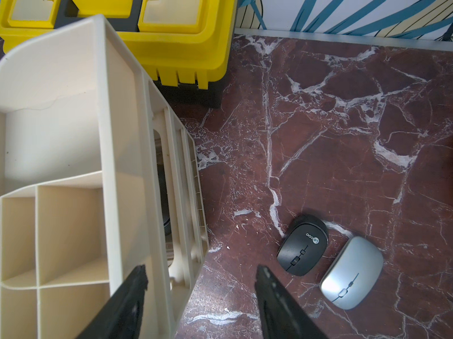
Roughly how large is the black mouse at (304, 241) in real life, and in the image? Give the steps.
Physical size: about 9.9 cm
Edges: (291, 273), (316, 217)
Size in pixels = sqrt((316 - 291)^2 + (273 - 217)^2) = 61 px
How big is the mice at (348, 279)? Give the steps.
Physical size: about 11.1 cm
Edges: (332, 303), (373, 245)
Size in pixels = sqrt((373 - 332)^2 + (303 - 245)^2) = 71 px
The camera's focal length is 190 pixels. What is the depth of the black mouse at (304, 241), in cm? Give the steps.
Depth = focal length * physical size / size in pixels = 190 * 9.9 / 61 = 30.8 cm
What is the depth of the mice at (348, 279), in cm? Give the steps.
Depth = focal length * physical size / size in pixels = 190 * 11.1 / 71 = 29.7 cm
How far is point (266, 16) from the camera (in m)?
0.394
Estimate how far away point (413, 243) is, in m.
0.315
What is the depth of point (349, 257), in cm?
31.1
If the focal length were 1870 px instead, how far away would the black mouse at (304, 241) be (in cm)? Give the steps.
Depth = focal length * physical size / size in pixels = 1870 * 9.9 / 61 = 303.5 cm
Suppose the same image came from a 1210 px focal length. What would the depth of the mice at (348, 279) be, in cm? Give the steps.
Depth = focal length * physical size / size in pixels = 1210 * 11.1 / 71 = 189.2 cm
